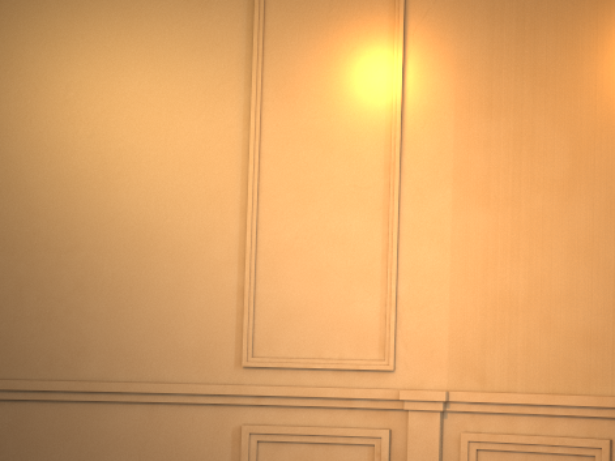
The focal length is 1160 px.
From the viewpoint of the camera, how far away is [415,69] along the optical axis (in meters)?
5.34

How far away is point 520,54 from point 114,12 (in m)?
1.88

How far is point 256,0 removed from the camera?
5.54 meters

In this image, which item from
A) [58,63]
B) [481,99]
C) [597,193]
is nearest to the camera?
[597,193]

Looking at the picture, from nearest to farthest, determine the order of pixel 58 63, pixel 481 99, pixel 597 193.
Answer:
pixel 597 193 → pixel 481 99 → pixel 58 63

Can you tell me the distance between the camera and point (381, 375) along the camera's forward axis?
5.22 meters

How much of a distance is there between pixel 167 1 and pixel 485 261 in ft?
6.29

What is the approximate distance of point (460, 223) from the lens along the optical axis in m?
5.17

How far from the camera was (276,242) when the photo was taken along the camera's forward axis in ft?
17.8

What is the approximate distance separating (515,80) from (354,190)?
2.90 feet

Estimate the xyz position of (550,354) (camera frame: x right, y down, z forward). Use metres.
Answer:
(1.04, 0.53, 4.89)

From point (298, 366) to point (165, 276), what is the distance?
0.74 m

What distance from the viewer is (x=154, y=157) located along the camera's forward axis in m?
5.51

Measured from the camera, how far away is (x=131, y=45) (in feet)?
18.3

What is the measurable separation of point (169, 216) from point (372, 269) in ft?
3.19

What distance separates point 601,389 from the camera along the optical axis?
4.74m

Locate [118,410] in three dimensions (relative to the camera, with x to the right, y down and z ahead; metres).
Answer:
(-0.85, 0.82, 5.37)

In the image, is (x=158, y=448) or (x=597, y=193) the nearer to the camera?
(x=597, y=193)

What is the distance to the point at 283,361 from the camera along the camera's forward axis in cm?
532

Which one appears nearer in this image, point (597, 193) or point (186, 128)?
point (597, 193)

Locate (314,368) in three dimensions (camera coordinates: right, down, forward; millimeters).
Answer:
(29, 632, 5306)

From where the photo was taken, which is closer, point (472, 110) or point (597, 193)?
point (597, 193)

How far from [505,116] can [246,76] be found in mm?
1240
